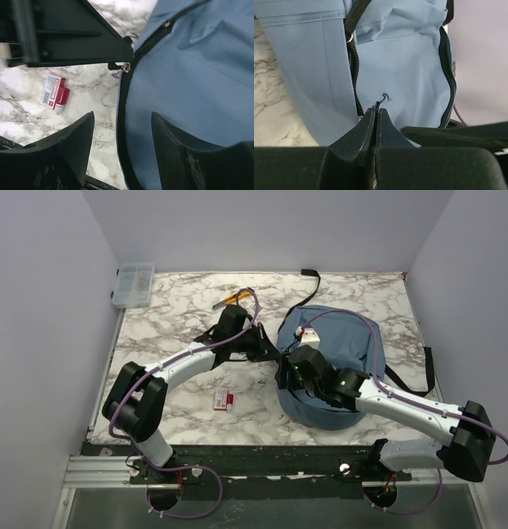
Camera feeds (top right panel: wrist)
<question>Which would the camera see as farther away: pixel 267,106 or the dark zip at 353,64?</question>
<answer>Pixel 267,106</answer>
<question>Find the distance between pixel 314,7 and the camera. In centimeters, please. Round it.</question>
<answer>14cm</answer>
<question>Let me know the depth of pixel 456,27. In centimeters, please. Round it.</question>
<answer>63cm</answer>
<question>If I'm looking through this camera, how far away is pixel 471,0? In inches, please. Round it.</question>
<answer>22in</answer>
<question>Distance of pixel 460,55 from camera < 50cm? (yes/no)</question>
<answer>No</answer>
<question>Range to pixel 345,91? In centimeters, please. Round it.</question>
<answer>16cm</answer>
